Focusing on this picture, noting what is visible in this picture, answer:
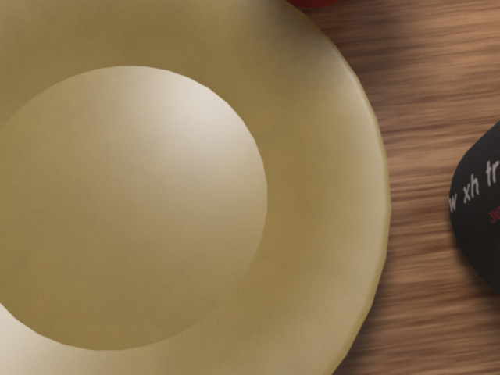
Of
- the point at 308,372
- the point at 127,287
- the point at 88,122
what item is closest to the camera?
the point at 308,372

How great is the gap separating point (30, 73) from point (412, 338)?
0.194m

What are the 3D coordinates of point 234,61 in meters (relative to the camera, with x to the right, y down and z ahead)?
(-0.007, -0.055, 0.227)

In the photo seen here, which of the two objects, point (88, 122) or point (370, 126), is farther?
point (88, 122)

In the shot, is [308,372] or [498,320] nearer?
[308,372]

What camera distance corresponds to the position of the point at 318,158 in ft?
0.690

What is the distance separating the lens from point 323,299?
0.619ft

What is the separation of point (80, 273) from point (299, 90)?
11.5cm

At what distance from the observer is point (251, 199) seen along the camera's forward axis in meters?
0.214

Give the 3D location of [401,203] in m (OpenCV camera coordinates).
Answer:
(0.063, 0.007, 0.218)

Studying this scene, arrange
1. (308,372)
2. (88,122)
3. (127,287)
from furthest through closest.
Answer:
(88,122) → (127,287) → (308,372)

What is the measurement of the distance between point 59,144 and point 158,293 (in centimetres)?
7.7

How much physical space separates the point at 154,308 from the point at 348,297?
0.242 ft

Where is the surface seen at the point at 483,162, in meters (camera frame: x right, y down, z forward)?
(0.082, -0.009, 0.183)

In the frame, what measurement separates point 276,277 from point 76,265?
0.258ft

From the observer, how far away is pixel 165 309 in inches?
7.89

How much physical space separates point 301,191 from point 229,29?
79 millimetres

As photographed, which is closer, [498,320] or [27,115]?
[498,320]

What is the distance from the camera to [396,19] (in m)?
0.246

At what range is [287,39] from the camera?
0.722 feet

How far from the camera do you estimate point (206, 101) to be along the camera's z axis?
0.747 feet

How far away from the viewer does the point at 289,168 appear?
214mm

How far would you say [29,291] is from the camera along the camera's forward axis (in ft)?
0.664
